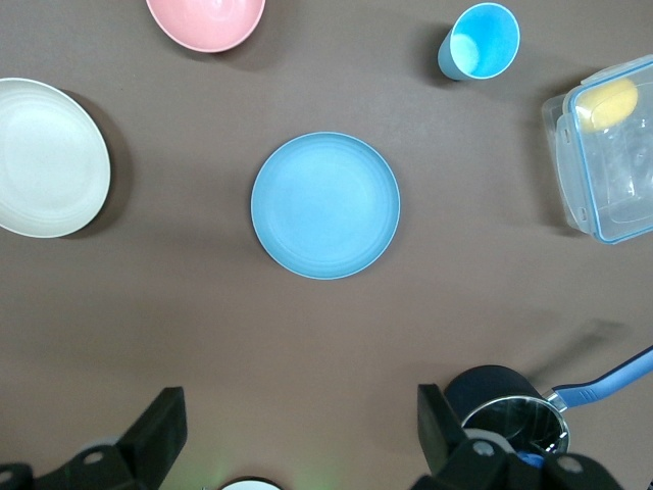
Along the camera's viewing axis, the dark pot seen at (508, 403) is 58.8 centimetres out.
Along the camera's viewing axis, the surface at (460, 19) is 44.2 centimetres out.
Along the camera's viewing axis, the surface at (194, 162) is 53.2 centimetres out.
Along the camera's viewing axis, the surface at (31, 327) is 58.1 centimetres out.
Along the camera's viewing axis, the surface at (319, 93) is 51.6 centimetres out.
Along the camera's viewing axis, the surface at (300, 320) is 59.3 centimetres out.
